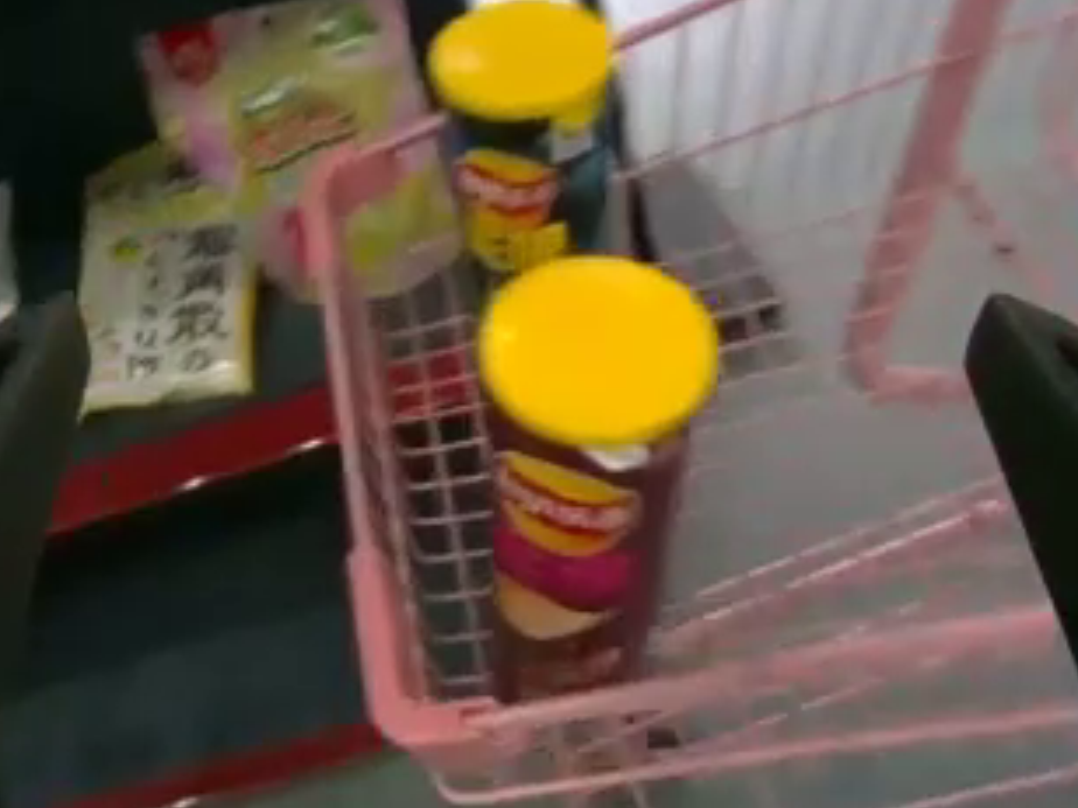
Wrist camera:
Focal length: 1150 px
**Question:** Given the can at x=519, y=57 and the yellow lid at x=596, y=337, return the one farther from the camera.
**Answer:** the can

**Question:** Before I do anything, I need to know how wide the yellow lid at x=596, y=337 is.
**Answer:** 6.7 centimetres

